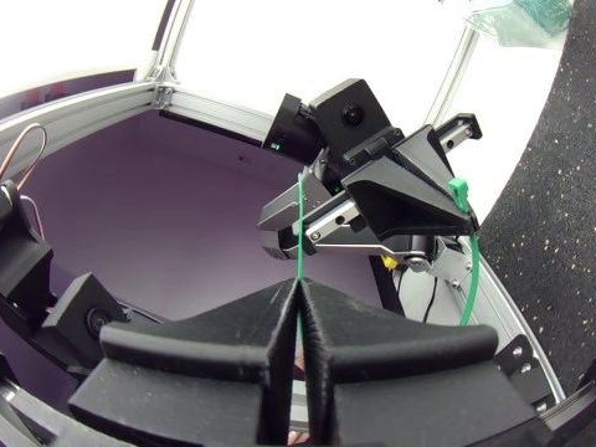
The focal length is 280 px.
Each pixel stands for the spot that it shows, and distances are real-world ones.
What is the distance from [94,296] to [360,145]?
7.93 inches

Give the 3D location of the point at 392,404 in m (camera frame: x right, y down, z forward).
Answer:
(0.013, 0.025, 0.032)

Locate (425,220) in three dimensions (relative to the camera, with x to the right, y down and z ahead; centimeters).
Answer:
(7.2, -0.1, 14.9)

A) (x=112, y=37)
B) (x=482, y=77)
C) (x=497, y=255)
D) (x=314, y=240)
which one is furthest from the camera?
(x=482, y=77)

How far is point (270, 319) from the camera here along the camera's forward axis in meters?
0.063

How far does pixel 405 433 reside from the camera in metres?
0.026

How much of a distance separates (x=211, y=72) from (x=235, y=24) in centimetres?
15.0

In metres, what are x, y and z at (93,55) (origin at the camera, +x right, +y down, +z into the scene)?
(-0.414, -0.330, 0.378)

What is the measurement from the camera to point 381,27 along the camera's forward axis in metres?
0.591

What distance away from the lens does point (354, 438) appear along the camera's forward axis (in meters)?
0.026

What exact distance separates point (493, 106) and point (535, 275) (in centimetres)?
38.4

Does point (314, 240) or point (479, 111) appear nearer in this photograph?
point (314, 240)

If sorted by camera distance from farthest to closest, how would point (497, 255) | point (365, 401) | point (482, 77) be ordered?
point (482, 77) > point (497, 255) > point (365, 401)

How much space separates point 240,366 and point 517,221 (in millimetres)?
472

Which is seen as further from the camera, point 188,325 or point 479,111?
point 479,111

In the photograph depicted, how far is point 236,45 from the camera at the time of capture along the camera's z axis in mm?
627

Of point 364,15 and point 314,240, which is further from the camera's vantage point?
point 364,15

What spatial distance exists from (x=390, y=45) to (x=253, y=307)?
779 millimetres

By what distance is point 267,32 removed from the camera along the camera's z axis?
611 mm

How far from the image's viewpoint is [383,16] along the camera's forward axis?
1.885ft

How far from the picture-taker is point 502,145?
42.7 centimetres

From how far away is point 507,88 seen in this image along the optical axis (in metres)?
0.422

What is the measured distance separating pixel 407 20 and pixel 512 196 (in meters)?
0.546
